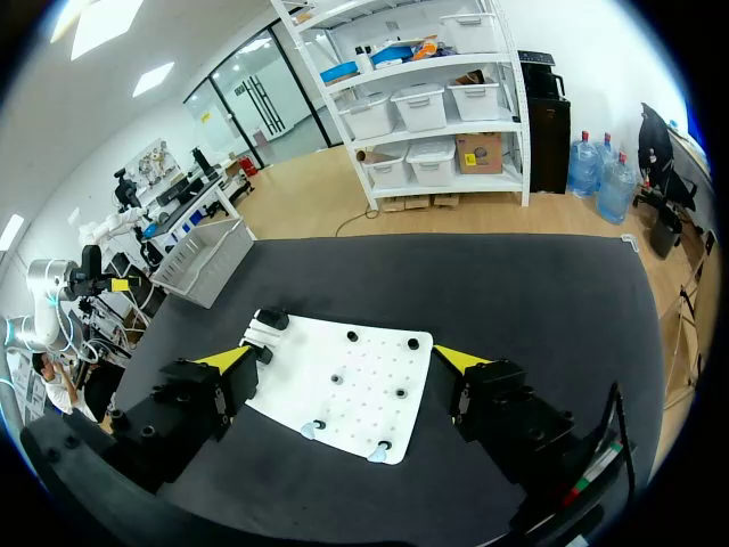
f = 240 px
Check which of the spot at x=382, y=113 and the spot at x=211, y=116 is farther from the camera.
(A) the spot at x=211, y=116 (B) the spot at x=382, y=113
A
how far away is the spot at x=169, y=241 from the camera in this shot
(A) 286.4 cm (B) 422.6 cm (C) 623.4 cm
A
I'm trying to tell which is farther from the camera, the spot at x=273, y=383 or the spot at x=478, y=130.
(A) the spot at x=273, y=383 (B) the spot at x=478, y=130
B
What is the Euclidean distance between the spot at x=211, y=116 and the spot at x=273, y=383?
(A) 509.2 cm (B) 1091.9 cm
A
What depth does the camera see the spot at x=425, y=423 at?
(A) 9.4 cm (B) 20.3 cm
B
